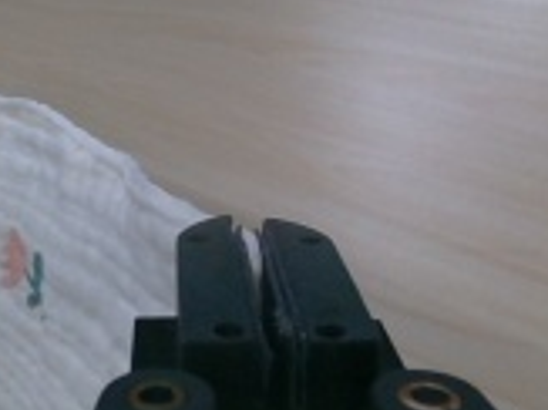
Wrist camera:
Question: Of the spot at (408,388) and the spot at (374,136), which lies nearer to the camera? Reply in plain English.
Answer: The spot at (408,388), by the look of it.

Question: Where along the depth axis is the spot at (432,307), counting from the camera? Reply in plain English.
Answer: I'd say 0.254 m.

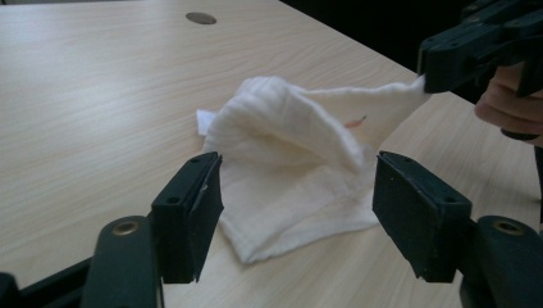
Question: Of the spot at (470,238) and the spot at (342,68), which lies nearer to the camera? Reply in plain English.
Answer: The spot at (470,238), by the look of it.

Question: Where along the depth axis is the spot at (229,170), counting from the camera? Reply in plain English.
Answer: I'd say 0.219 m.

